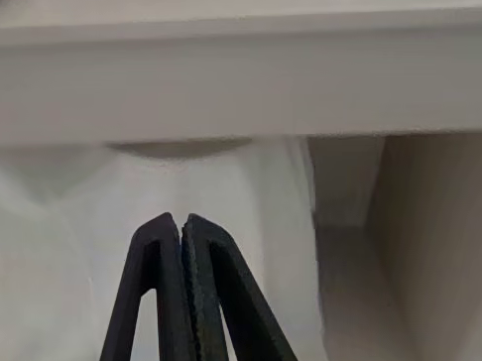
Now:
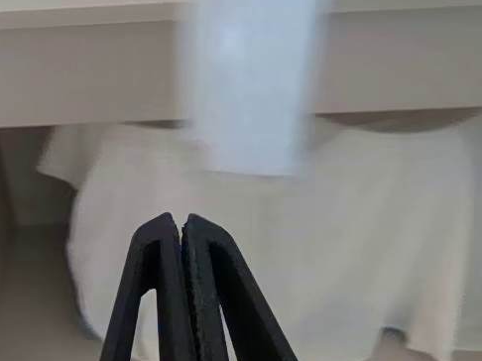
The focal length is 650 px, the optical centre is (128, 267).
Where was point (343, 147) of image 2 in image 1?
[121, 173]
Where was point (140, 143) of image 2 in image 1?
out of view
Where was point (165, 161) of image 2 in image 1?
out of view
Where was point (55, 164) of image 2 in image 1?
out of view
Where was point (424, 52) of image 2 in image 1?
[122, 85]
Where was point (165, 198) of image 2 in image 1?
out of view
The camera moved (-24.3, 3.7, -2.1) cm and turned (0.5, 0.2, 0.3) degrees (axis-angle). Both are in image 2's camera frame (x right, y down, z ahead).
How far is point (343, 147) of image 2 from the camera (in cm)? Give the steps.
In image 1: (121, 173)
Lens distortion: small
With the camera's turn undone = (121, 173) rotated by (-0.5, -0.2, -0.3) degrees = (118, 179)
Disparity in x = 118 − 343 = -225 px
Pixels from centre = 118 − 128 = -10 px
Depth = (focal length × move right − pixels from centre × move ahead) ÷ disparity = (650 × (-24.3) − (-10) × (-2.1)) ÷ (-225) = (-15795 − 21) ÷ (-225) = -15816 ÷ (-225) = 70.3 cm
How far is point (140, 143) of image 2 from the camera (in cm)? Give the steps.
In image 1: out of view, so can't triangulate
Depth by eye ≈ 69.9 cm
